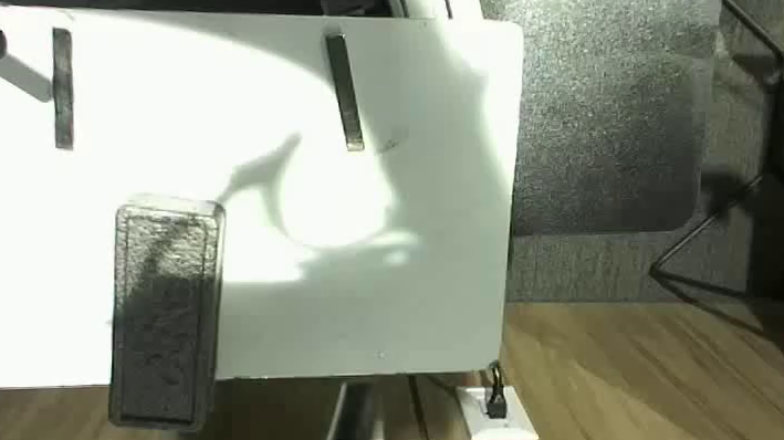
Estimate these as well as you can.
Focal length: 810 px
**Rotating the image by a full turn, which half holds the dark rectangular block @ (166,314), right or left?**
Left.

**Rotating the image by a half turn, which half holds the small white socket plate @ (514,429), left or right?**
Left.

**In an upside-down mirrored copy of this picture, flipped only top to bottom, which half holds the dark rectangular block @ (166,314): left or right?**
Left.

